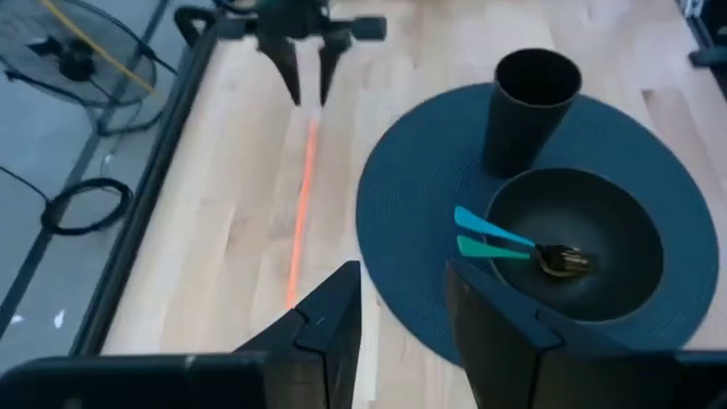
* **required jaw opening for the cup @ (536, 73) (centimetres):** 6.6
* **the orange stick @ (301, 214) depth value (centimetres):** 45.1
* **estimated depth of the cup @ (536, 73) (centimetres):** 36.5
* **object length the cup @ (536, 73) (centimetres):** 14.1
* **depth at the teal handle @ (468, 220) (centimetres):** 32.2
